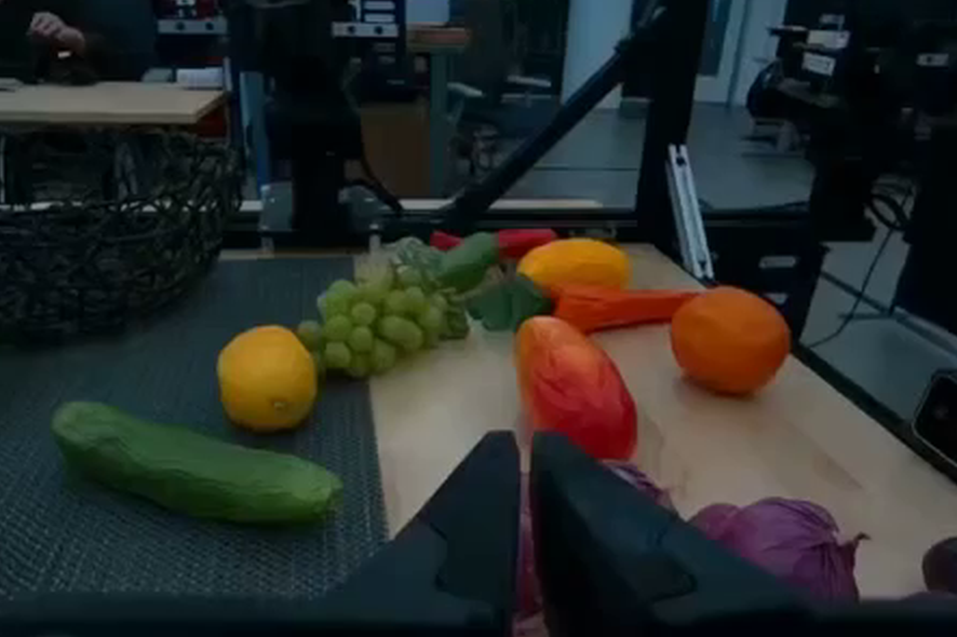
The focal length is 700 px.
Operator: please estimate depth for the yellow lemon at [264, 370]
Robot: The yellow lemon at [264, 370] sits about 398 mm away.
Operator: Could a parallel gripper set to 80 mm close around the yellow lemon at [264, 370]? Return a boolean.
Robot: true
